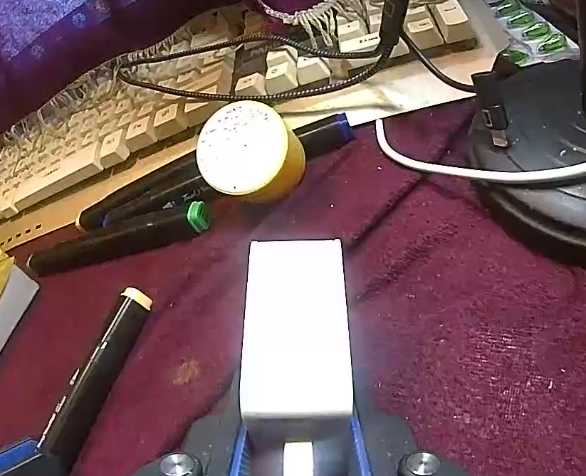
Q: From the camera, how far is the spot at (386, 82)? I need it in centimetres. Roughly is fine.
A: 21 cm.
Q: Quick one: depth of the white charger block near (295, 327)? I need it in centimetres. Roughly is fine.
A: 9 cm.
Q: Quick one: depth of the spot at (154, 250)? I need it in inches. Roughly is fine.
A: 8 in.
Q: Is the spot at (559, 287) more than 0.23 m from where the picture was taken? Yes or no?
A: No.
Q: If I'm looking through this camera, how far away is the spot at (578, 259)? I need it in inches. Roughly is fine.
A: 5 in.
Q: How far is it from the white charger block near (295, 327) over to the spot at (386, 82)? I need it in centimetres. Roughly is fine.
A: 16 cm.
